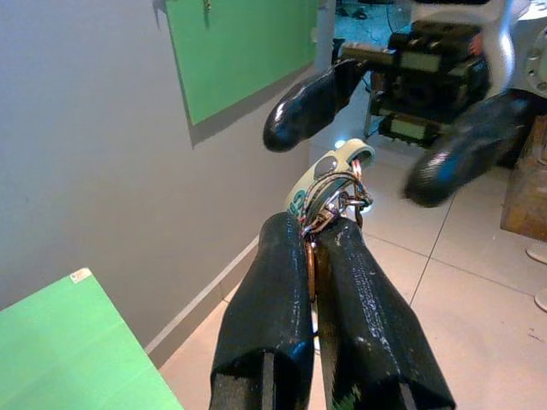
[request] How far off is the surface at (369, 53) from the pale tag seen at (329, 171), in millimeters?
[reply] Approximately 116 mm.
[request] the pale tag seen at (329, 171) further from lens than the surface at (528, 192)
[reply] No.
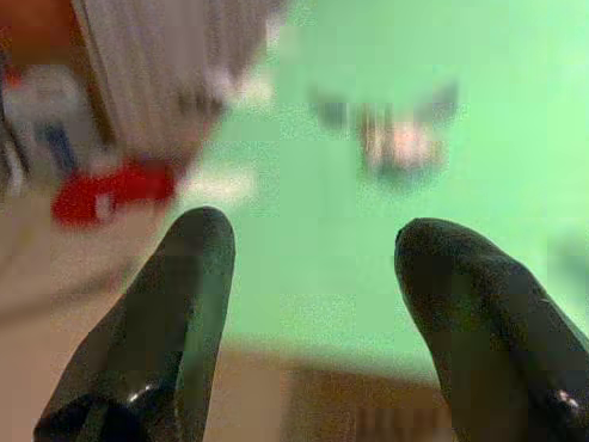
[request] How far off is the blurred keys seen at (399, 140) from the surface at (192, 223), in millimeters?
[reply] Approximately 276 mm.
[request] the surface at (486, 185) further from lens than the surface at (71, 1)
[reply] No.
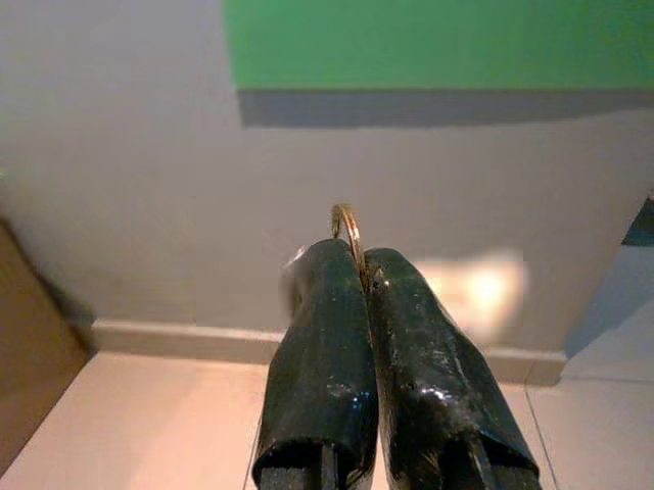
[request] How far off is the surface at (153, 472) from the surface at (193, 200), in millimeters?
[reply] Approximately 522 mm.
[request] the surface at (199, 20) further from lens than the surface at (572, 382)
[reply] No.
